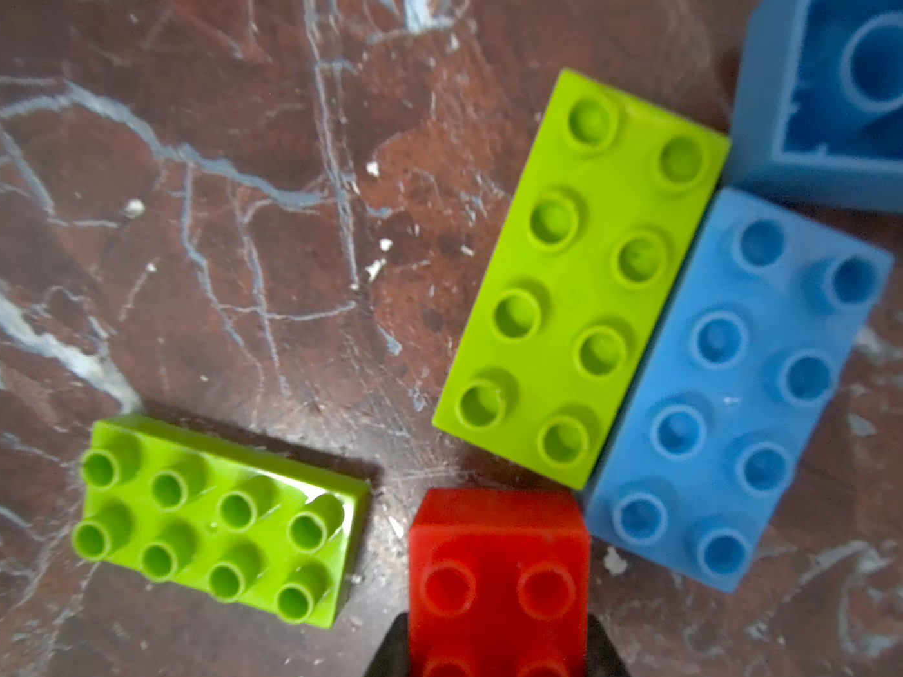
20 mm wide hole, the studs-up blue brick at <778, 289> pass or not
No
